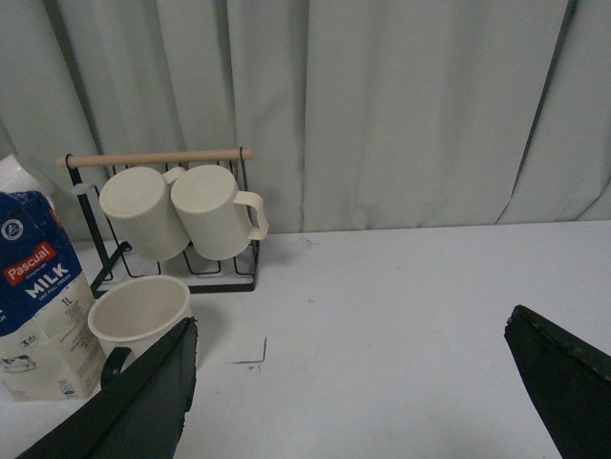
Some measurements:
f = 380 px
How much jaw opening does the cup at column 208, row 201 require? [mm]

87

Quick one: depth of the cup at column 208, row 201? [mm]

417

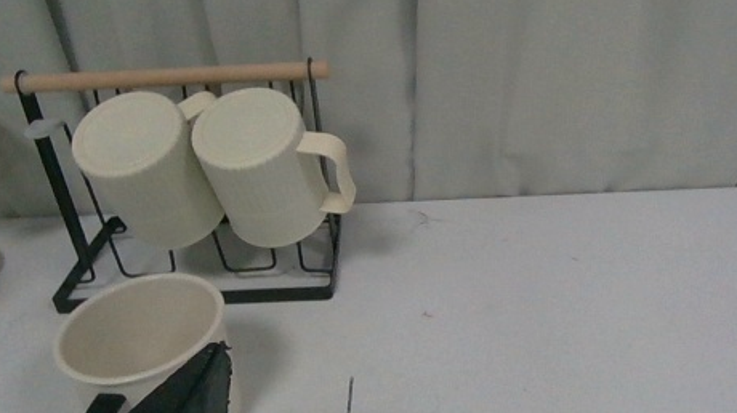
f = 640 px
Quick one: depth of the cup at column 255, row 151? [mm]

416

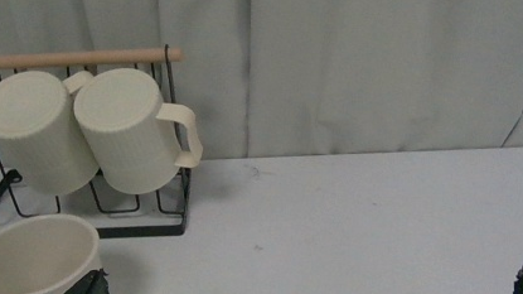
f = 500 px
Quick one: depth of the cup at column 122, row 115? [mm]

417

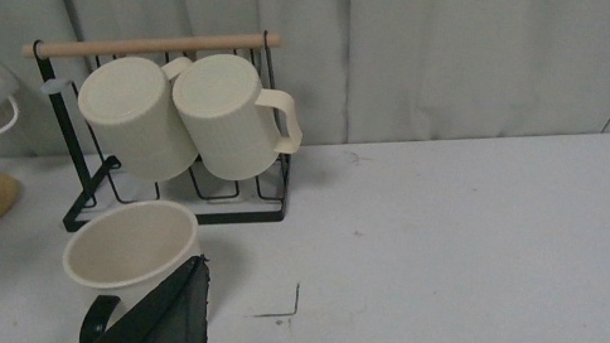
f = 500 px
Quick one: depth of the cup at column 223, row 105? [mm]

415

